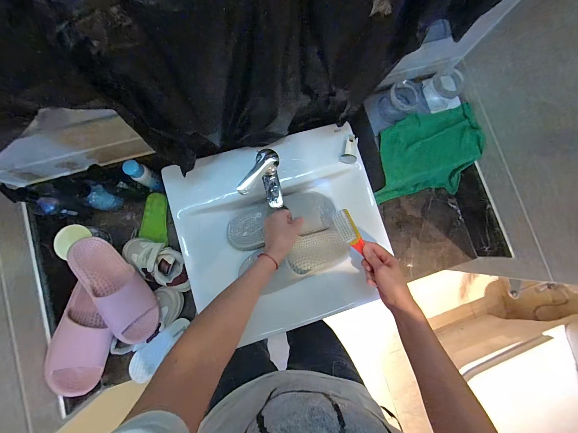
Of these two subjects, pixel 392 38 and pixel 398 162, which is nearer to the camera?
pixel 392 38

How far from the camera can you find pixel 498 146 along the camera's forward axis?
0.589 meters

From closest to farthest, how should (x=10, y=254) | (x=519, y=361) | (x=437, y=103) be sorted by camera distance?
(x=10, y=254)
(x=437, y=103)
(x=519, y=361)

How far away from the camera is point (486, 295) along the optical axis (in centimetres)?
132.2

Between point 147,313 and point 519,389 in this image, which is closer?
point 147,313

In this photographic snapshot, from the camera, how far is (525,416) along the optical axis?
1039mm

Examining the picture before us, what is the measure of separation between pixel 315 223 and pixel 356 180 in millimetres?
138

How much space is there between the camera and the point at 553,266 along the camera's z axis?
54.8 centimetres

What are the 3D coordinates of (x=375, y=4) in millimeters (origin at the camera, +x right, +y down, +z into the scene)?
(105, -258, 311)

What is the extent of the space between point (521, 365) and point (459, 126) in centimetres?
107.7

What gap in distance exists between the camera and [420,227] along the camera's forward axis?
2.358 ft

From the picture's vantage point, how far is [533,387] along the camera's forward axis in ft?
3.330

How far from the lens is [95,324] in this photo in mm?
559

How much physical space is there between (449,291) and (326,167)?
121.5 cm

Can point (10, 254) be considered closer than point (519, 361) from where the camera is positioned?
Yes

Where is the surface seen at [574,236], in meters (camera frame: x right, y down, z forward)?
(0.551, 0.039, 0.494)

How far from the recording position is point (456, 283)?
136.9 centimetres

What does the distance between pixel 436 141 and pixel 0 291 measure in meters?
0.939

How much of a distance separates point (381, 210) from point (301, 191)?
25.2 cm

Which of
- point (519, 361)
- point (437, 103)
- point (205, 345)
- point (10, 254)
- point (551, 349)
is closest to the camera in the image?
point (205, 345)

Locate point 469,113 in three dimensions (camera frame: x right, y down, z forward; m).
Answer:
(0.430, -0.246, 0.609)

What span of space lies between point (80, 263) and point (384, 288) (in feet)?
1.972

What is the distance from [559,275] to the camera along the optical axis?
21.51 inches
